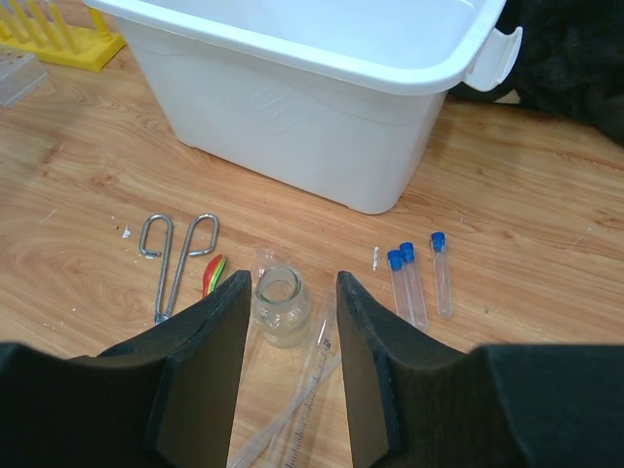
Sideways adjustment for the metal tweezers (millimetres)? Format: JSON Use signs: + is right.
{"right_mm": -132}

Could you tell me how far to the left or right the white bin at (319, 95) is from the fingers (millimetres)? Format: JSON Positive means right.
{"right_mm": 14}

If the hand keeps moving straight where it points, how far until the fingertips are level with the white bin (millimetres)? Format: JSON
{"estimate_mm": 175}

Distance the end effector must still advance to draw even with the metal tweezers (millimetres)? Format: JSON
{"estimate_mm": 134}

